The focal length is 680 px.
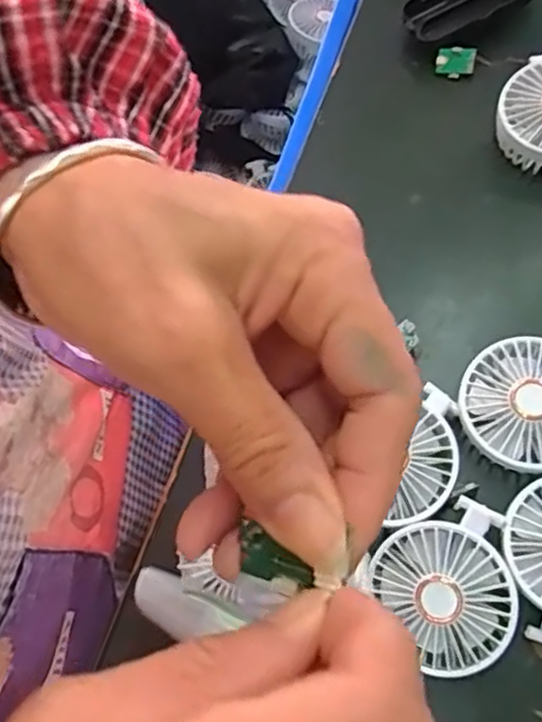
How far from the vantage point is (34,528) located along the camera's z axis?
395 mm

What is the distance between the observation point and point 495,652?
0.413 m

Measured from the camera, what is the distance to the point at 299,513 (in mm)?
158

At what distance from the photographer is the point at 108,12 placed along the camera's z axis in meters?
0.169

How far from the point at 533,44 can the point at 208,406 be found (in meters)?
0.514

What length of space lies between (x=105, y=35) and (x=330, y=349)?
0.100m

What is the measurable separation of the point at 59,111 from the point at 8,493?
25.2 centimetres

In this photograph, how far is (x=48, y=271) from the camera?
6.34 inches

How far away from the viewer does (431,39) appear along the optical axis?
1.912 ft

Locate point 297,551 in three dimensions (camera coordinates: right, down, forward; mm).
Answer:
(6, 44, 159)

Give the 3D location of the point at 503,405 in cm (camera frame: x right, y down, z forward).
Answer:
(15.4, 2.8, 46.2)

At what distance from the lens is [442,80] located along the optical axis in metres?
0.582

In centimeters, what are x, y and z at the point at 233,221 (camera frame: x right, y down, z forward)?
(-0.9, -3.2, 15.5)

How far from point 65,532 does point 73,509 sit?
0.019 meters

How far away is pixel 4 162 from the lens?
0.545ft

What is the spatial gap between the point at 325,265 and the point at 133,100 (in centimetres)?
8.1
